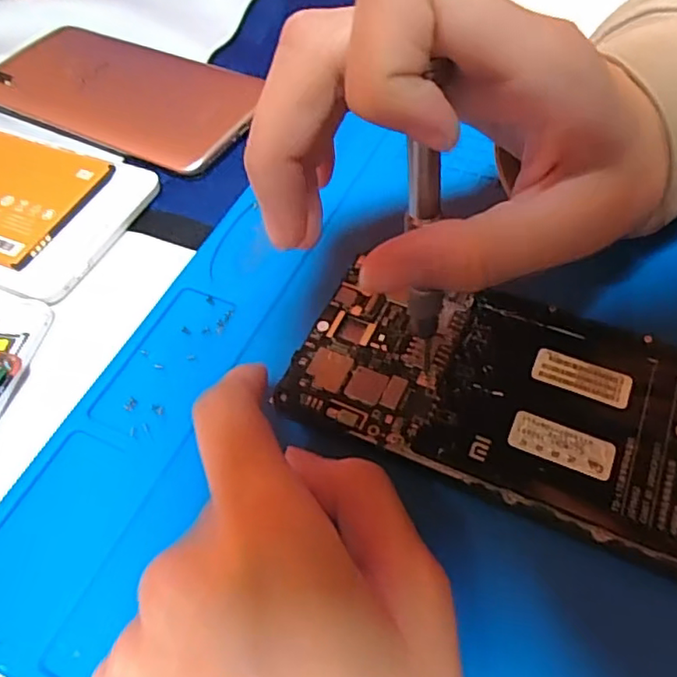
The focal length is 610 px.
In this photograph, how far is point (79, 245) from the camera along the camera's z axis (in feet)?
0.840

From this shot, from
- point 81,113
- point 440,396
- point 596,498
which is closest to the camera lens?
point 596,498

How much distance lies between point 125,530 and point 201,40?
27.8 centimetres

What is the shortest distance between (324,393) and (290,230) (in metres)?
0.072

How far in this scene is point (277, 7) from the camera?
0.351 metres

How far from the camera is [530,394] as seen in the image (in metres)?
0.194

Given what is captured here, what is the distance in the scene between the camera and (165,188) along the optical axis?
275 mm

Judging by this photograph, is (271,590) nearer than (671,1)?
Yes

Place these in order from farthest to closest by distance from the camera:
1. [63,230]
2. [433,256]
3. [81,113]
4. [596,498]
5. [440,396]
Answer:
[81,113], [63,230], [440,396], [596,498], [433,256]

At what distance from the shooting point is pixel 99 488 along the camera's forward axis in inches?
7.73

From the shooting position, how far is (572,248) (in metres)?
0.150

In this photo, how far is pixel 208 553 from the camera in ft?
0.388

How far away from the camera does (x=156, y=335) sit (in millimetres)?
228

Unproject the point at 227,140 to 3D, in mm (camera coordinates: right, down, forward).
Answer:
(-51, -92, 280)

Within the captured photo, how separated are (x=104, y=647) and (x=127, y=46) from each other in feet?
0.989

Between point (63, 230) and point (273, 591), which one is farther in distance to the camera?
point (63, 230)

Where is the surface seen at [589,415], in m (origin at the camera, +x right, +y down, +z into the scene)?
(0.079, 0.024, 0.188)

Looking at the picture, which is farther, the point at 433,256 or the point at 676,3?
the point at 676,3

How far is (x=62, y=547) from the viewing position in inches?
7.37

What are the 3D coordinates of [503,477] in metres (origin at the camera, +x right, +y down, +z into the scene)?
(0.049, 0.041, 0.180)

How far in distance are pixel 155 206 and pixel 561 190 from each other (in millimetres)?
183

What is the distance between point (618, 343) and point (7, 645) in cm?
20.2

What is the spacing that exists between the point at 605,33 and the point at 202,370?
19.6 cm
